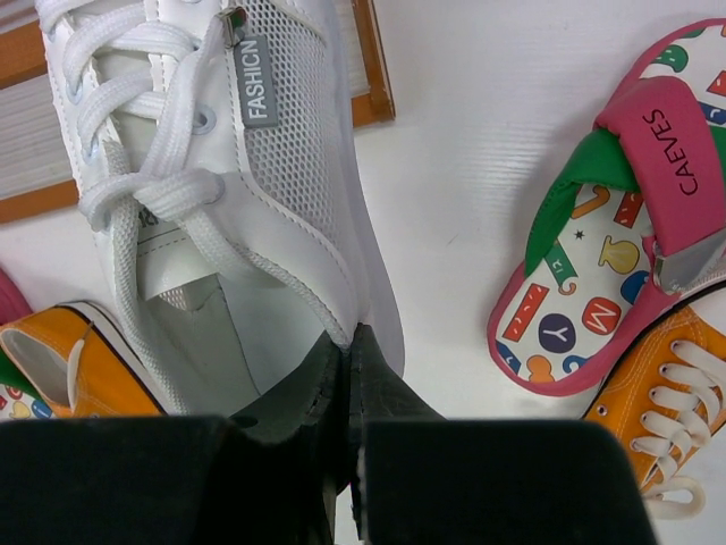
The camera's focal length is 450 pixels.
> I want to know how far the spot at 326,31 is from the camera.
0.149 metres.
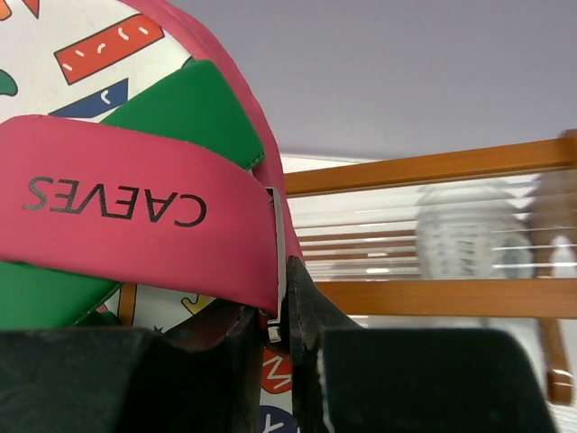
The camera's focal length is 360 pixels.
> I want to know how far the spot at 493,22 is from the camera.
0.316 metres.
